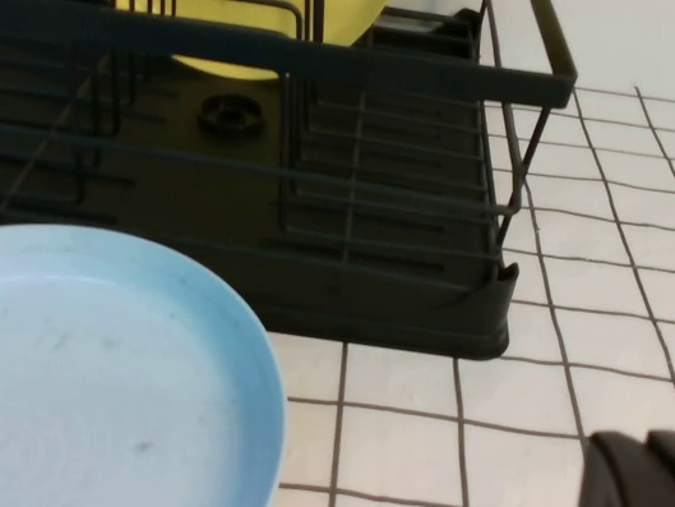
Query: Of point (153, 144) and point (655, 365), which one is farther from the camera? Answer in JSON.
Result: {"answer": "point (153, 144)"}
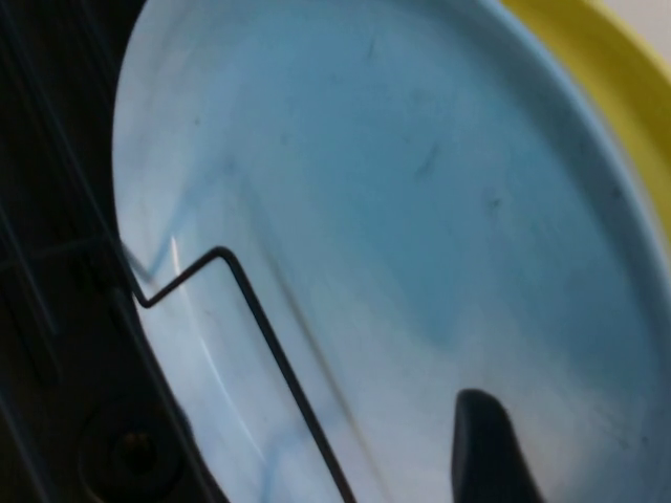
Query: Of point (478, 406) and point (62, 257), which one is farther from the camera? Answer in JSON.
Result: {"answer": "point (62, 257)"}
